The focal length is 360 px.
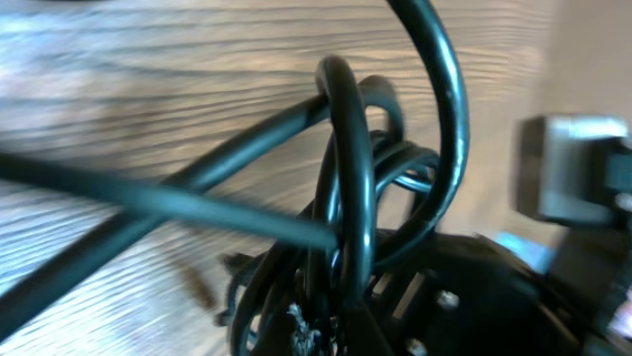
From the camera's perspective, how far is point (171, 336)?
0.198 metres

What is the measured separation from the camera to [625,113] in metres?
0.672

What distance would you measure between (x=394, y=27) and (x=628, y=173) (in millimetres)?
205

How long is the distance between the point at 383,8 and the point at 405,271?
0.203 metres

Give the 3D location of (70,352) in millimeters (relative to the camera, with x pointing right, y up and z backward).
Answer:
(-105, -75, -159)

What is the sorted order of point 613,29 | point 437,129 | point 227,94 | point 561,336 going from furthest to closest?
1. point 613,29
2. point 437,129
3. point 227,94
4. point 561,336

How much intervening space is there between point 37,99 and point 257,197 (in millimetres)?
117

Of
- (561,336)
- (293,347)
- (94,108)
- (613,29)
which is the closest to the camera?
(293,347)

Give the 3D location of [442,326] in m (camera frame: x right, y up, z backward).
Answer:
(0.046, -0.053, -0.128)

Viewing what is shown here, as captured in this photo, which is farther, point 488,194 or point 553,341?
point 488,194

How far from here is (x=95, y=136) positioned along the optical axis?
0.143 meters

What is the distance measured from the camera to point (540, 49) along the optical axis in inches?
26.82

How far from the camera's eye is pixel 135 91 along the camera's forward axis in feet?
0.489

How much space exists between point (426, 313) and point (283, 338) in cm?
8.4

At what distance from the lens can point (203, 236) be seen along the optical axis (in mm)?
196

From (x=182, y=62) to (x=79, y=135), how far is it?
0.051 meters

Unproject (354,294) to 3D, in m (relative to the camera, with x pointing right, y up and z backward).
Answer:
(0.009, -0.026, -0.080)

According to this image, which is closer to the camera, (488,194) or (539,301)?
(539,301)

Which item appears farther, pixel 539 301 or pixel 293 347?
pixel 539 301

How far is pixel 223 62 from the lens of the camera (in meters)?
0.175

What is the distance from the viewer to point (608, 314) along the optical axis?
10.6 centimetres

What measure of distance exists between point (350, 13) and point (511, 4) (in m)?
0.369

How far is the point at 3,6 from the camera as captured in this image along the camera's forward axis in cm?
11.3
